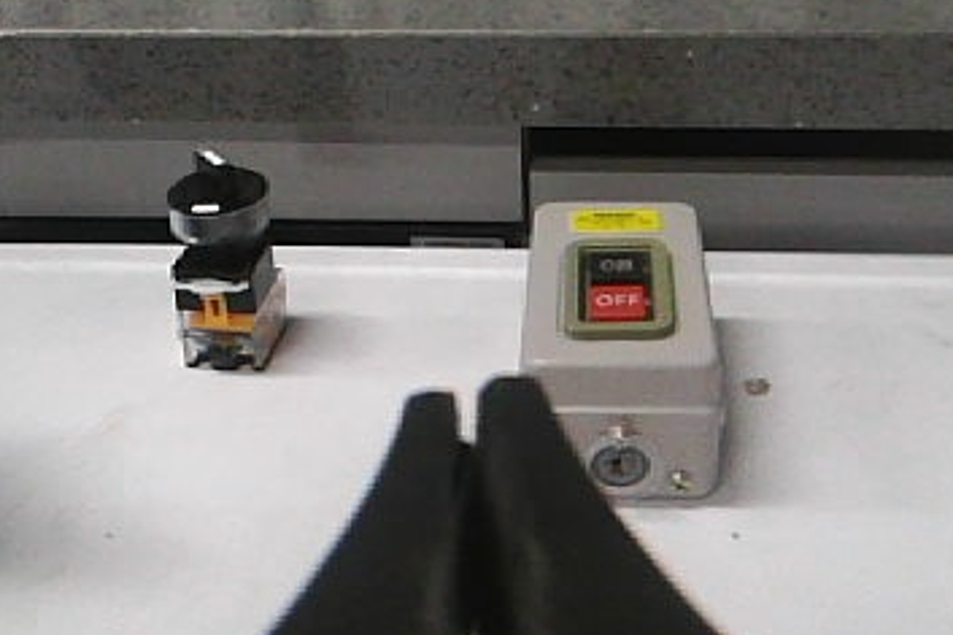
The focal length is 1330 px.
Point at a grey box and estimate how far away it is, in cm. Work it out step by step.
Location: (624, 379)
Endpoints: (522, 351), (719, 351)
Span in the image = 719 - 522 = 197 px
True span ≈ 5.6 cm
Distance from the camera = focal length · true span / span in the image = 1330 · 5.6 / 197 = 37.8 cm
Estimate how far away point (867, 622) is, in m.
0.352
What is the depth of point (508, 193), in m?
0.540
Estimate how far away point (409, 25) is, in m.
0.508
